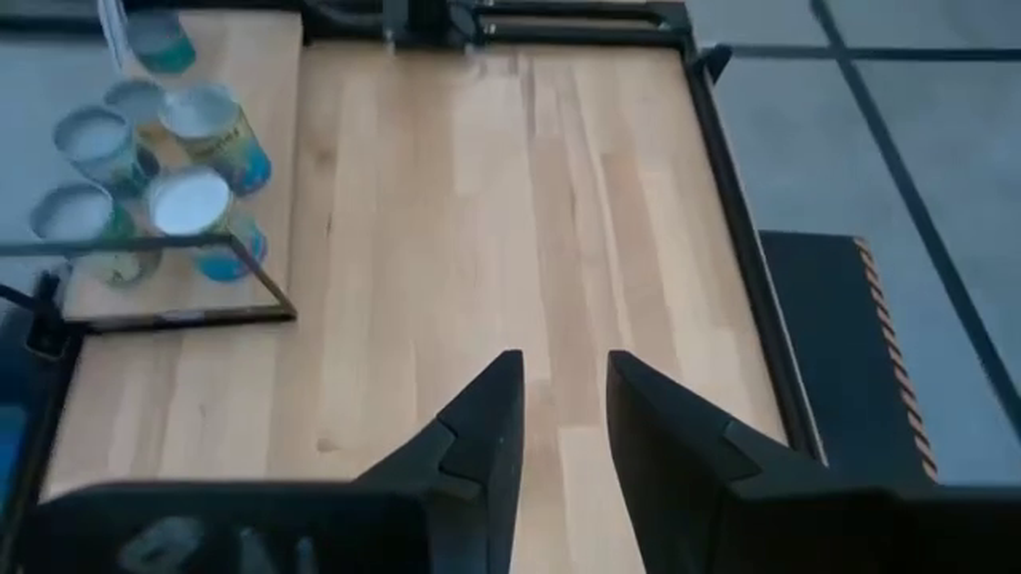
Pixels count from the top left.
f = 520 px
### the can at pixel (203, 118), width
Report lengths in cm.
6.0 cm.

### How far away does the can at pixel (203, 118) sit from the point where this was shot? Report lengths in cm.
47.1 cm.

